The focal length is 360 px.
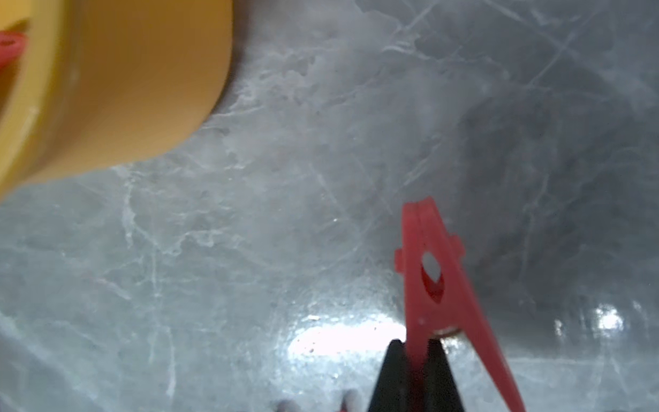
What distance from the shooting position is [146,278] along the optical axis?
0.158 meters

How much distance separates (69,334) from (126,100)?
124 millimetres

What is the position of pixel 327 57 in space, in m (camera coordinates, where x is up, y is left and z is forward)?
(0.046, 0.000, 0.117)

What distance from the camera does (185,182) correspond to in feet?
0.473

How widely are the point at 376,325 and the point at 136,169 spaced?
103mm

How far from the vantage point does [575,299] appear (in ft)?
0.337

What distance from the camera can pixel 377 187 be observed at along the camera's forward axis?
0.389 feet

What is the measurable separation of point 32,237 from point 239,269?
9.1cm

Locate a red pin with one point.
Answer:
[434,280]

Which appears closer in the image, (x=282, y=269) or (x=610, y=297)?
(x=610, y=297)

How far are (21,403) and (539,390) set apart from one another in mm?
209

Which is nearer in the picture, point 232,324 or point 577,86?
point 577,86

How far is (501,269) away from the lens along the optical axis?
0.357 feet

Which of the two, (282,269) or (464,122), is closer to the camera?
(464,122)

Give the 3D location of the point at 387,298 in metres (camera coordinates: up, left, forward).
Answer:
(-0.029, -0.021, 0.124)

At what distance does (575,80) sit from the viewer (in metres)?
0.091

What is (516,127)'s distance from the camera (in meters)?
0.100

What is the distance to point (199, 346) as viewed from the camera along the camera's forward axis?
0.155 m
